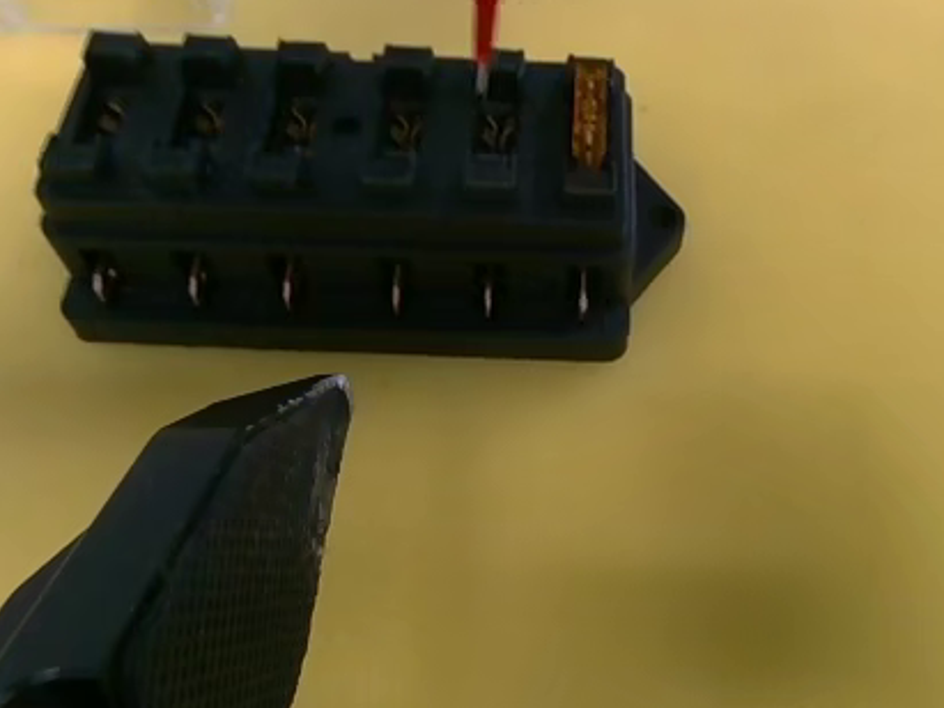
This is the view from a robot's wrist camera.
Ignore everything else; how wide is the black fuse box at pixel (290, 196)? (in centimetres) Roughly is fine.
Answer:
5 centimetres.
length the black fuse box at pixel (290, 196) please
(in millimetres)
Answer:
102 millimetres.
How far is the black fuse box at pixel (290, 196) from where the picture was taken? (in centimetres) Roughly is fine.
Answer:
13 centimetres.
